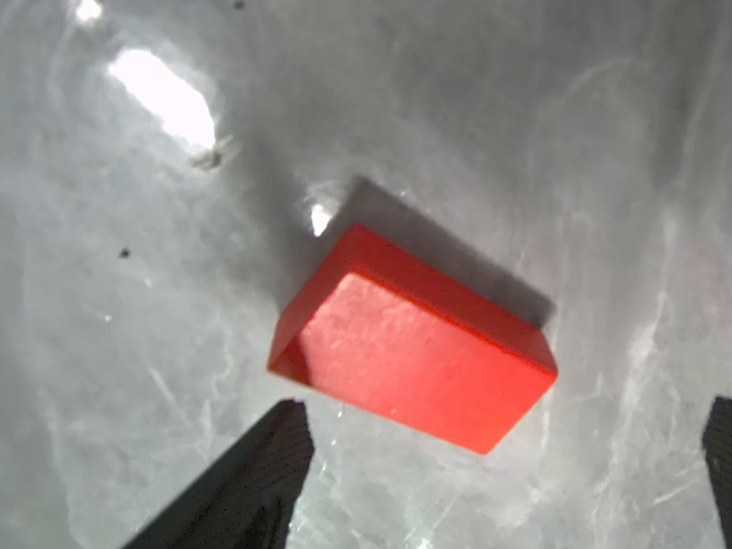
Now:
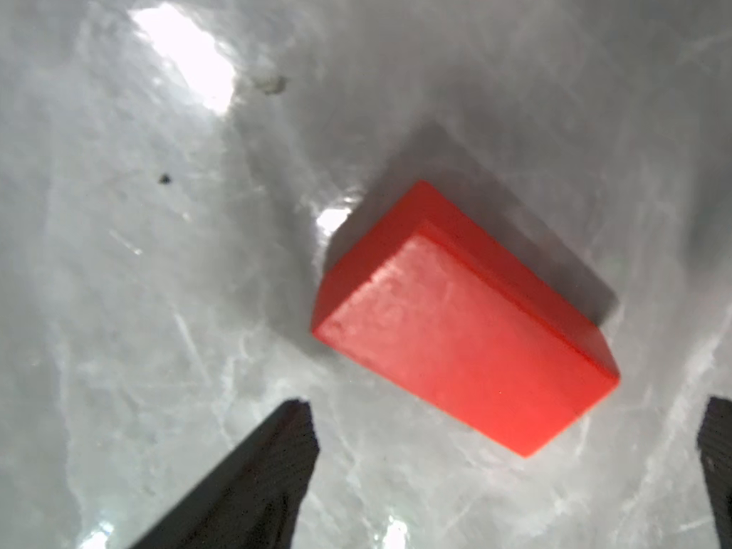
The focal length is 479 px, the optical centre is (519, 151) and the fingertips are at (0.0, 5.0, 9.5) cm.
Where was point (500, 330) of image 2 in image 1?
[439, 346]
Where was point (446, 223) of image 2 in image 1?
[378, 259]
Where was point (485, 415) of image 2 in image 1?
[440, 422]
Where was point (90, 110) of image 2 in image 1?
[50, 204]
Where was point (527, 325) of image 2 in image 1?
[463, 338]
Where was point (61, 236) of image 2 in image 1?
[38, 314]
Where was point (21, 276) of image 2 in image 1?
[6, 354]
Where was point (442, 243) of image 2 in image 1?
[373, 277]
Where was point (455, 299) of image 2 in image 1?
[392, 324]
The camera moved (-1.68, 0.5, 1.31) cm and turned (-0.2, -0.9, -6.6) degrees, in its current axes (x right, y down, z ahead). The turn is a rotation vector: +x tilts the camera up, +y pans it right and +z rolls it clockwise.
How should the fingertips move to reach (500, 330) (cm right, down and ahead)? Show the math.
Same point in image 1: (439, 346)
Lens distortion: small
With the camera's turn undone = (439, 346) rotated by (0.2, 0.9, 6.6) degrees = (425, 334)
Shift in x = 425 - 500 = -75 px
Pixels from centre = 425 - 519 = -94 px
Depth = (focal length * move right - pixels from centre * move ahead) / shift = (479 * (-1.68) - (-94) * 1.31) / (-75) = (-804.72 - (-123.14)) / (-75) = -681.58 / (-75) = 9.1 cm
Right of the camera ≈ -0.3 cm
Down from the camera ≈ 3.2 cm
From the fingertips = (right, down, depth) - fingertips = (-0.3, 3.2, 9.1) - (0.0, 5.0, 9.5) = (-0.3, -1.8, -0.4) cm
Between the fingers? no
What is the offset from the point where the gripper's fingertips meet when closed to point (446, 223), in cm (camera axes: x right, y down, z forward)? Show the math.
Same point in image 1: (378, 259)
Lens distortion: small
With the camera's turn undone = (378, 259) rotated by (0.2, 0.9, 6.6) degrees = (375, 240)
Shift in x = 375 - 446 = -71 px
Pixels from centre = 375 - 519 = -144 px
Depth = (focal length * move right - pixels from centre * move ahead) / shift = (479 * (-1.68) - (-144) * 1.31) / (-71) = (-804.72 - (-188.64)) / (-71) = -616.08 / (-71) = 8.7 cm
Right of the camera = (x - centre x) * depth / focal length = (446 - 519) * 8.7 / 479 = -1.3 cm
Down from the camera = (y - centre y) * depth / focal length = (223 - 151) * 8.7 / 479 = 1.3 cm
From the fingertips = (right, down, depth) - fingertips = (-1.3, 1.3, 8.7) - (0.0, 5.0, 9.5) = (-1.3, -3.7, -0.8) cm
Between the fingers? no
